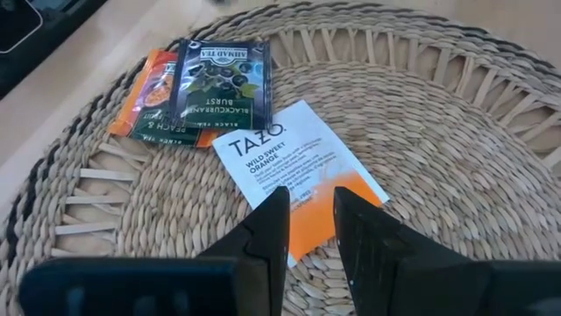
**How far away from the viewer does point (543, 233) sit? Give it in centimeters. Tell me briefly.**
The camera sees point (543, 233) at a depth of 14.8 centimeters.

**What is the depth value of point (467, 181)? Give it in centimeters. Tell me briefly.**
In camera coordinates, point (467, 181) has a depth of 16.1 centimeters.

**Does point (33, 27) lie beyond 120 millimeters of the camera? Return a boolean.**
true

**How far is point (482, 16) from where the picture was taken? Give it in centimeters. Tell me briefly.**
In camera coordinates, point (482, 16) has a depth of 22.4 centimeters.

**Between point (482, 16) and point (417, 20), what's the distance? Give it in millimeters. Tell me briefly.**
The actual distance between point (482, 16) and point (417, 20) is close to 55 millimeters.

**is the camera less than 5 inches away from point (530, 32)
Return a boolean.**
false

